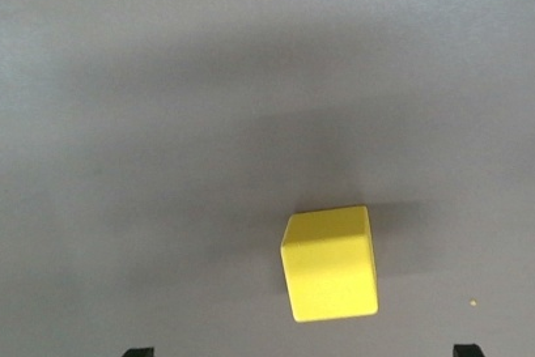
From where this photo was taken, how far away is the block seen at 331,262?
11.1 inches
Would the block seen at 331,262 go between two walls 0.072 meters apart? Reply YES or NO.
YES
